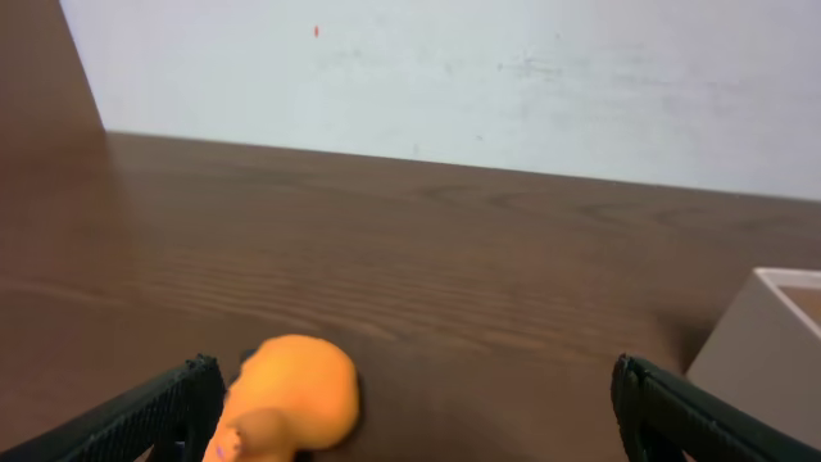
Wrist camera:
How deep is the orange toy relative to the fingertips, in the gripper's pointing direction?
Approx. 82mm.

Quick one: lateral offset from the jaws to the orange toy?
Left by 62mm.

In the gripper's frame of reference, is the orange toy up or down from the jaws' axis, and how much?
Down by 96mm.

